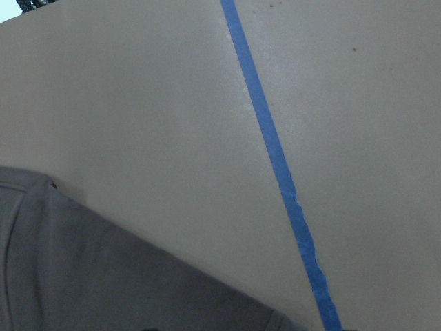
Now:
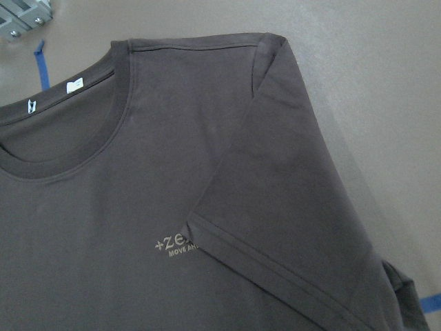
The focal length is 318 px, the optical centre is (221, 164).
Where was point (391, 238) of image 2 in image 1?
out of view
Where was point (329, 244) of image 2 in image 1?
out of view
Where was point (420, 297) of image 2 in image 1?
out of view
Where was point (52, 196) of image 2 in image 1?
out of view
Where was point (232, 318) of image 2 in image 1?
out of view
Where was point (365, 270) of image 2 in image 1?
out of view
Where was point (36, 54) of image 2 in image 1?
out of view
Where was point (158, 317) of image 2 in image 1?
out of view
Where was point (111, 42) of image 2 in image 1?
out of view
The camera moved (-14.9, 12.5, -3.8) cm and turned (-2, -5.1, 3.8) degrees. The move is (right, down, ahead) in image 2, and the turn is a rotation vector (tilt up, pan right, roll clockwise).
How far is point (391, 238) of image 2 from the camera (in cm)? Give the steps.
In image 1: out of view, so can't triangulate
Depth: about 23.2 cm
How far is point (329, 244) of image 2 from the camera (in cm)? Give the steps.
In image 1: out of view, so can't triangulate
Depth: about 24.1 cm
